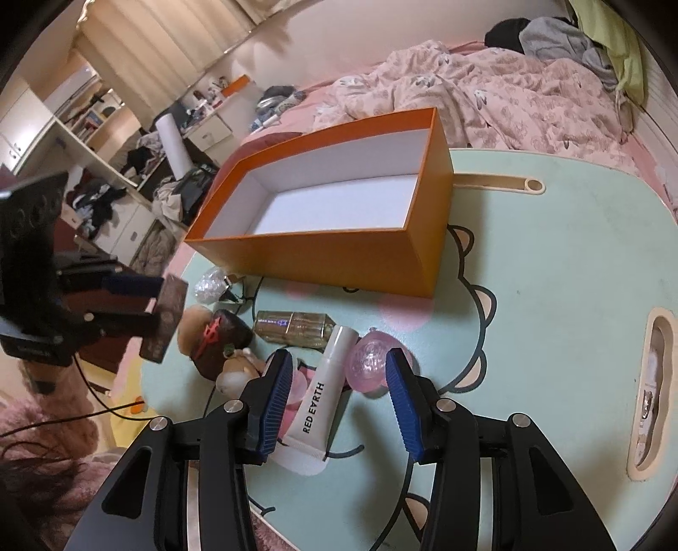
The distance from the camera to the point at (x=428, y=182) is 0.130 meters.
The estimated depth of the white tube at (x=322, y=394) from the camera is 0.146 meters.
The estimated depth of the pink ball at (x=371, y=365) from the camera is 0.143 meters.
